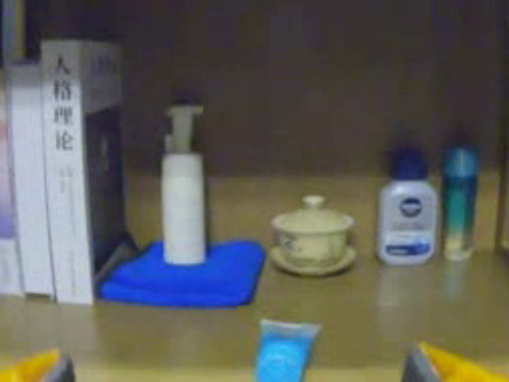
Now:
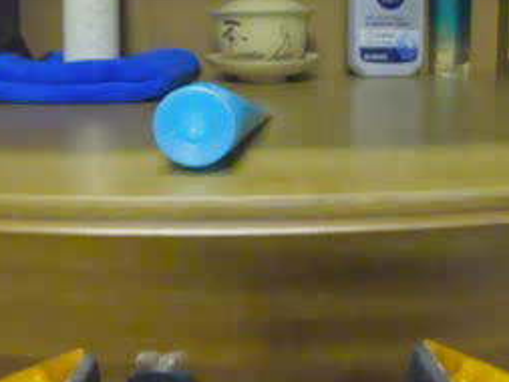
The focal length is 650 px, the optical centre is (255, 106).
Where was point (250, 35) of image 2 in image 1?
[304, 247]
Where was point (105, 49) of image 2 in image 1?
[196, 250]
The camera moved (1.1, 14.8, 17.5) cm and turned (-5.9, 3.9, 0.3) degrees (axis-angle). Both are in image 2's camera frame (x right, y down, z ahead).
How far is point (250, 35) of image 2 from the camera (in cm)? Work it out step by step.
Match in image 1: (304, 247)
Lens distortion: too large to triangulate
Estimated depth ≈ 46.5 cm
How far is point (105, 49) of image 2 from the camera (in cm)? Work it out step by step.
Match in image 1: (196, 250)
Lens distortion: too large to triangulate
Estimated depth ≈ 49.2 cm
